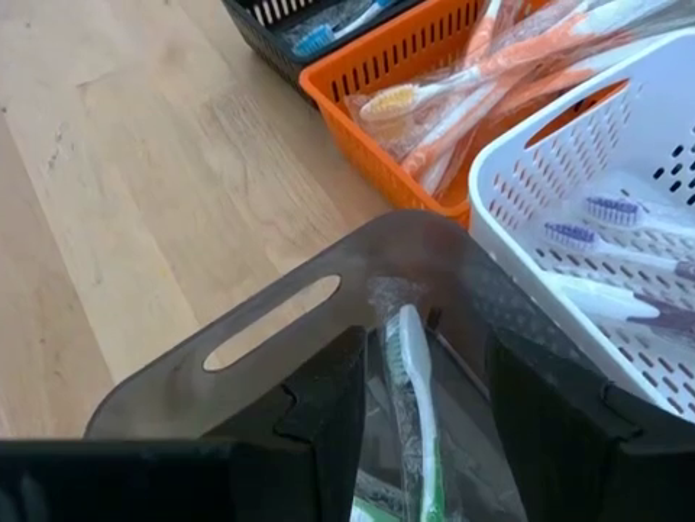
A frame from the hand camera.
Input: I need the actual distance from the spot at column 517, row 103 to the green toothbrush at column 409, row 380, not the on-screen one. Round it. Say it as you would aloud.
Output: sixteen centimetres
Input: Distance of the green toothbrush at column 409, row 380 from the lens? Round it. Say it as you would aloud.
Output: nineteen centimetres
Input: distance from camera to the spot at column 200, row 261? Round it. Say it as you would aloud.
Output: twenty-six centimetres
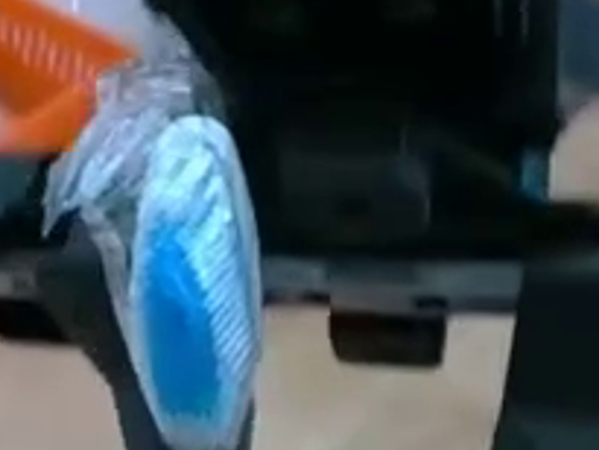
Input: I need the actual distance from the spot at column 261, row 378 to the pinched wrapped toothbrush at column 182, row 305, not the on-screen one. Round it. Say it as you would aloud.
Output: twenty-six centimetres
Input: Distance of the pinched wrapped toothbrush at column 182, row 305 from the lens? Round it. Say it as you would aloud.
Output: ten centimetres
Input: distance from camera to the spot at column 115, row 4? Round it. Say it as you would aloud.
Output: thirty-nine centimetres
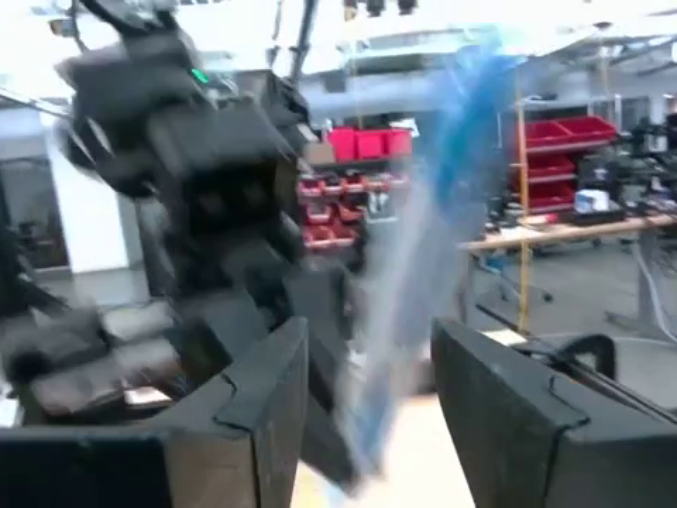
Input: I need the actual distance from the spot at column 99, row 456 to the spot at column 175, row 330, not the on-screen one. Round it. Say it as you would aloud.
Output: fourteen centimetres
Input: Distance of the spot at column 99, row 456 from the lens? Round it. Say it as you would aloud.
Output: three centimetres
Input: distance from camera to the spot at column 595, row 281? Round it. Say it as you would aloud.
Output: three hundred eighty-nine centimetres
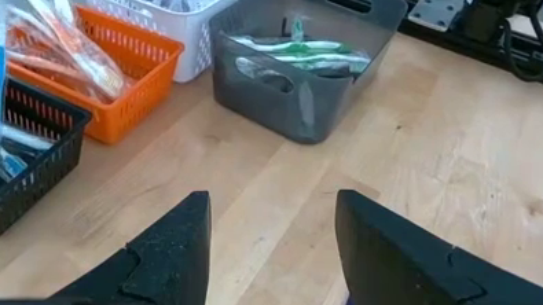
Input: I need the actual distance from the grey bin at column 297, row 69 to the spot at column 128, row 294, not the on-screen one. Round it. Say it as you would aloud.
Output: thirty-two centimetres
Input: Distance of the spot at column 128, row 294 from the lens? Round it. Say it as you would aloud.
Output: six centimetres
Input: distance from camera to the grey bin at column 297, row 69? Round it. Say it as you would aloud.
Output: thirty-six centimetres
